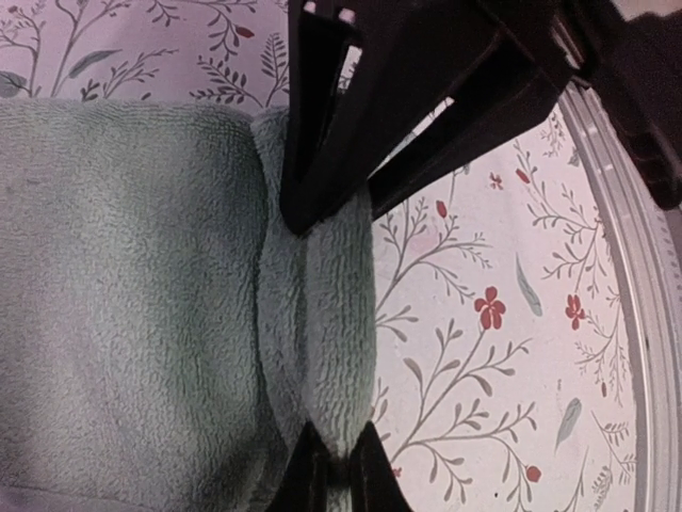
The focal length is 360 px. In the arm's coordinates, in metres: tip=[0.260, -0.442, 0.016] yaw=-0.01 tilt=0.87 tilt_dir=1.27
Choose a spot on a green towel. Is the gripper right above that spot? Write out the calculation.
Green towel: pixel (176, 331)
Where the gripper would land: (329, 431)
Error right in the image ~ -0.047 m
Error up in the image ~ 0.029 m
Image right, in the arm's axes = (cos(yaw), sin(yaw)) = (cos(-0.01), sin(-0.01)) = (1.000, -0.010)
Image up, in the arm's axes = (-sin(yaw), cos(yaw)) = (0.010, 1.000)
Move = error right * image right + error up * image up = -0.047 * (1.000, -0.010) + 0.029 * (0.010, 1.000) = (-0.047, 0.029) m
New position = tip + move = (0.260, -0.442) + (-0.047, 0.029) = (0.213, -0.413) m
Distance to move = sqrt((-0.047)**2 + 0.029**2) = 0.055 m
Lined up (within 0.02 m)? 0.055 >= 0.02, so no
